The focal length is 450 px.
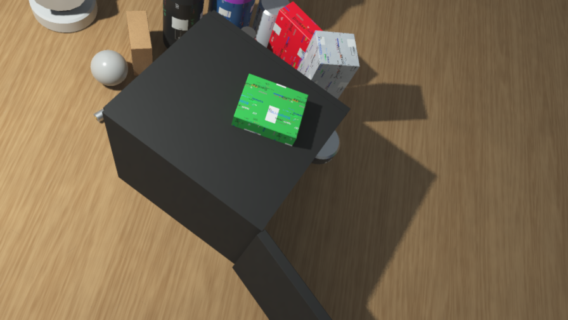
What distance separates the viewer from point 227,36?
2.287 ft

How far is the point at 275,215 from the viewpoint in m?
0.862

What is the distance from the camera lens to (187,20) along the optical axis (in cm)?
85.5

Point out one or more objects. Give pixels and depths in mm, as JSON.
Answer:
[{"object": "ball", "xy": [109, 67], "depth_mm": 831}, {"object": "box", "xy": [270, 110], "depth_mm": 633}]

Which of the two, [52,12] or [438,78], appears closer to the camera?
[52,12]

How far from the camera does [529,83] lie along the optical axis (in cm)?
116.3

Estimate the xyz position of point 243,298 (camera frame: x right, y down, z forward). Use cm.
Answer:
(-7.1, 24.0, 78.9)

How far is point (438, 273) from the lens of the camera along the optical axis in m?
0.896

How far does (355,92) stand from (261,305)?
1.676ft

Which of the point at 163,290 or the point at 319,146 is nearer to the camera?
the point at 319,146

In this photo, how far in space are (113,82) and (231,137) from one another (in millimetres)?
350

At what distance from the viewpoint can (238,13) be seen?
86.3 cm

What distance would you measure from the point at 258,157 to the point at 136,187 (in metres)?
0.287

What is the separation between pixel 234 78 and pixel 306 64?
0.204m

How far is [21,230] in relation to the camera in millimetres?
746

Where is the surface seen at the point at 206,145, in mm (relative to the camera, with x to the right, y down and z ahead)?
(-106, -19, 618)

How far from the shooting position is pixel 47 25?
88.6 cm

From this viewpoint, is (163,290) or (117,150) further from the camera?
(163,290)
